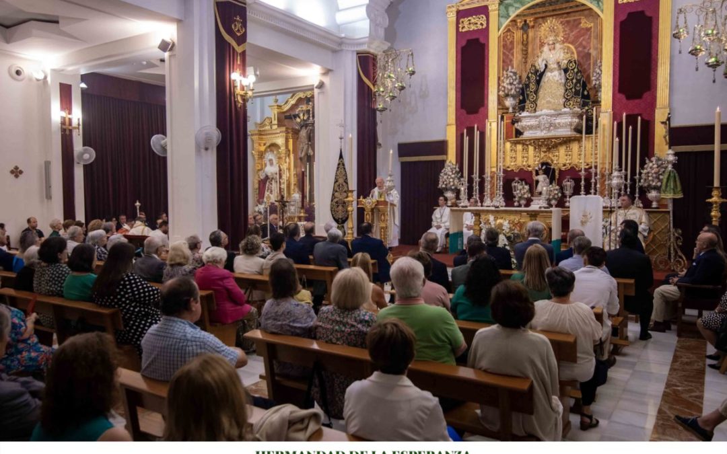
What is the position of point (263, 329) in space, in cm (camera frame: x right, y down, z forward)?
(-59, 61, 327)

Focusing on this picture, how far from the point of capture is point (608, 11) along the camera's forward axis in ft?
34.2

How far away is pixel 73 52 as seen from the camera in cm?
978

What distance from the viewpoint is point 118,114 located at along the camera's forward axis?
41.8ft

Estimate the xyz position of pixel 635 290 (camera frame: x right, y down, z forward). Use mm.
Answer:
(2512, 591, 5090)

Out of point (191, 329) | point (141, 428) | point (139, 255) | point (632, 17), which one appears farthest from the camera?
point (632, 17)

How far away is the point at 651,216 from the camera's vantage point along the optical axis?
865cm

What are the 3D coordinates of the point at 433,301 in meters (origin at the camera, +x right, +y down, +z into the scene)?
(0.46, 0.49, 3.62)

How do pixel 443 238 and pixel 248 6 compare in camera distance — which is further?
pixel 443 238

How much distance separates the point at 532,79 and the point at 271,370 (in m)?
9.85

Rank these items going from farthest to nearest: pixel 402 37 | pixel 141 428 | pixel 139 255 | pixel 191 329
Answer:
pixel 402 37
pixel 139 255
pixel 141 428
pixel 191 329

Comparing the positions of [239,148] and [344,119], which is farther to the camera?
[344,119]

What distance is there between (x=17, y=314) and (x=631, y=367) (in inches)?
172

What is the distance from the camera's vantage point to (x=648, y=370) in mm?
4383

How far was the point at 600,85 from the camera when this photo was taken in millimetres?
10602

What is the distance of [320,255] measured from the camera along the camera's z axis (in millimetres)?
5859

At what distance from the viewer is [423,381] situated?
103 inches

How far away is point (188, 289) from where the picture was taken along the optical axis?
259 centimetres

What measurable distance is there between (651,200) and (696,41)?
2.92 meters

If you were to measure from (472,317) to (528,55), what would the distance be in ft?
30.9

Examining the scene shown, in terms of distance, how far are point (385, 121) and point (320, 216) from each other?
3.23 metres

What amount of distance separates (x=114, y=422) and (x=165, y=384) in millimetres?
948
